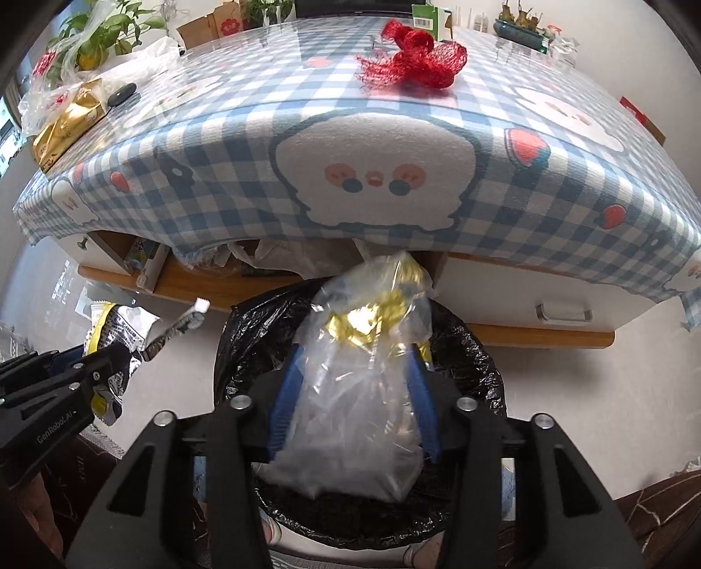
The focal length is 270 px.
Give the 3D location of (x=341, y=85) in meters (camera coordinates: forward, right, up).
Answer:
(0.121, -0.009, 0.112)

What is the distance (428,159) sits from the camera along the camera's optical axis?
0.368 ft

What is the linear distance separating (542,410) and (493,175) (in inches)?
22.30

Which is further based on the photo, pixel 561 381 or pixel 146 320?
pixel 561 381

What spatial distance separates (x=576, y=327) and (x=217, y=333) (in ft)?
2.25

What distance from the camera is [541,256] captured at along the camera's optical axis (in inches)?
6.30

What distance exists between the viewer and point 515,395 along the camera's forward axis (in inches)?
18.07

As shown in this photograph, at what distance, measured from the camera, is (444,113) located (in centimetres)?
10.3

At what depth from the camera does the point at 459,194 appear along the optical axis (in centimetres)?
12.7

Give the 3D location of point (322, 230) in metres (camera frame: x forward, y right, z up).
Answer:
(0.176, -0.023, 0.036)

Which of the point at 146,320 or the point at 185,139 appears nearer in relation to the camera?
the point at 185,139

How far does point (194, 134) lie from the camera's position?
0.11 m

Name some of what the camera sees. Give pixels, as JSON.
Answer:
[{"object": "gold snack bag", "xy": [66, 123]}, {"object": "clear plastic bag", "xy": [364, 385]}, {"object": "red mesh net", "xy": [412, 57]}]

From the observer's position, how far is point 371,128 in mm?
105

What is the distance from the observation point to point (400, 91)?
116mm

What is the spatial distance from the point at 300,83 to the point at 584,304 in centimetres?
40.1

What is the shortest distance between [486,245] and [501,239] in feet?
0.04

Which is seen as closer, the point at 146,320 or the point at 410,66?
the point at 410,66
